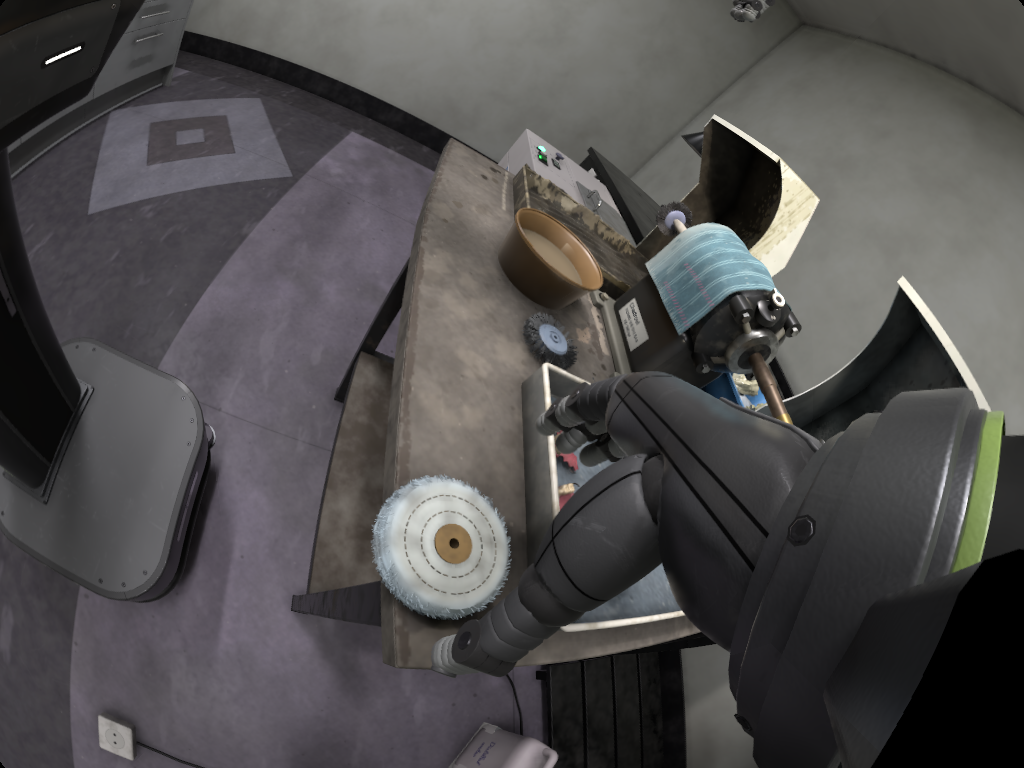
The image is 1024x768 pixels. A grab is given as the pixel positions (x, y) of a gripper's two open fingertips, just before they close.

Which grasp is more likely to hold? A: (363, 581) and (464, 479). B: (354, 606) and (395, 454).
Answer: A

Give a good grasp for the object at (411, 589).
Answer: [[411, 473], [468, 621]]

